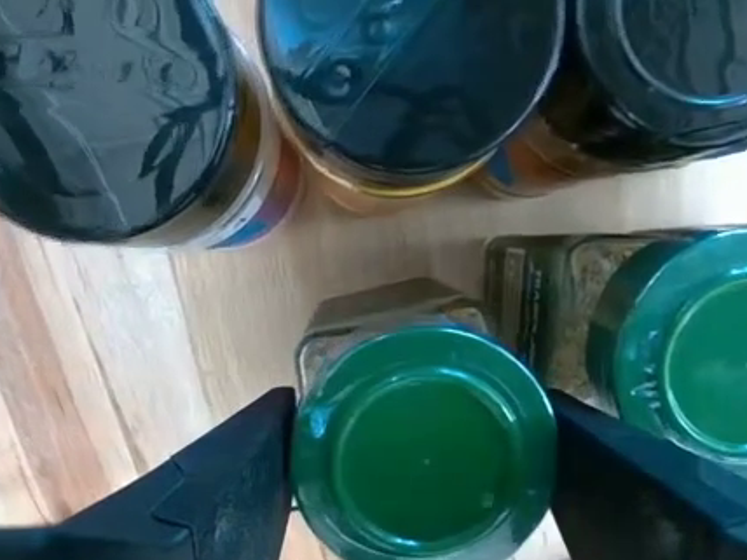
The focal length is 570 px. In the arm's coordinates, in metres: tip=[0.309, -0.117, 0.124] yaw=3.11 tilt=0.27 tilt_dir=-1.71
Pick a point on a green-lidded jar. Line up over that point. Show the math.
Green-lidded jar: at (424, 454)
Going straight down, the gripper lands at: (419, 411)
Error right in the image ≈ -0.002 m
Error up in the image ≈ -0.001 m
Image right, in the arm's axes = (cos(yaw), sin(yaw)) = (cos(3.11), sin(3.11)) = (-1.000, 0.032)
Image up, in the arm's axes = (-sin(yaw), cos(yaw)) = (-0.032, -1.000)
Move = error right × image right + error up × image up = -0.002 × (-1.000, 0.032) + (-0.001) × (-0.032, -1.000) = (0.002, 0.001) m
New position = tip + move = (0.309, -0.117) + (0.002, 0.001) = (0.311, -0.116) m
Distance to move = √(0.002² + 0.001²) = 0.002 m
Lined up already (within 0.02 m)? 0.002 < 0.02, so yes
